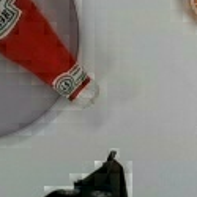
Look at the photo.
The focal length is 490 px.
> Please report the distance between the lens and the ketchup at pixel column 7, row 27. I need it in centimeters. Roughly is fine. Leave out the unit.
49
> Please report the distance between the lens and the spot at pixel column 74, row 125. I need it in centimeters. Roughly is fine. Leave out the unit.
56
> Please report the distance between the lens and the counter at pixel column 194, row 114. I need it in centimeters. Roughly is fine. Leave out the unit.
56
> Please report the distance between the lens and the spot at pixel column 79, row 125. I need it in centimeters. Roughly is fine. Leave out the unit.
56
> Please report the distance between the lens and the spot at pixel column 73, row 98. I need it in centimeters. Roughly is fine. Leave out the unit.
54
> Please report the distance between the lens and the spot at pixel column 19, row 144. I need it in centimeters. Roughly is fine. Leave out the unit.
56
